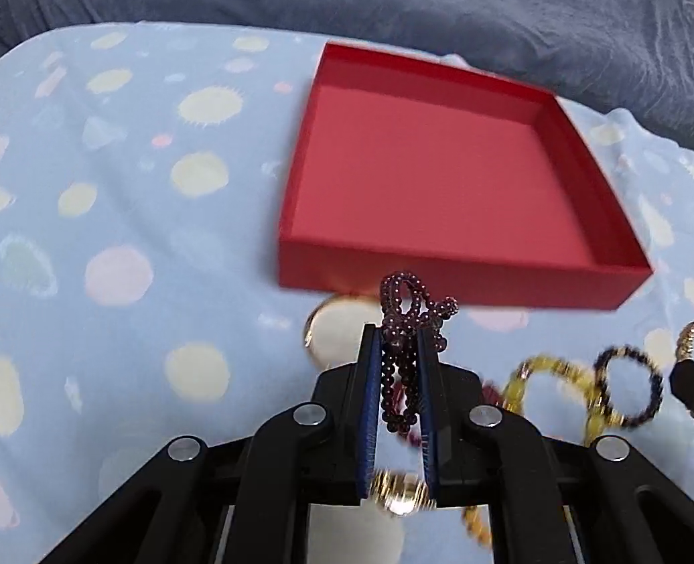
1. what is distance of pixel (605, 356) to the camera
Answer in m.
0.233 m or so.
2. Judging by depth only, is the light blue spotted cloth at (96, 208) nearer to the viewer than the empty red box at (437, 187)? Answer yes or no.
Yes
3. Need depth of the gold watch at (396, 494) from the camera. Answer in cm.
17.2 cm from the camera.
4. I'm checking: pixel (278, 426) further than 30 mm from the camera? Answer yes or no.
Yes
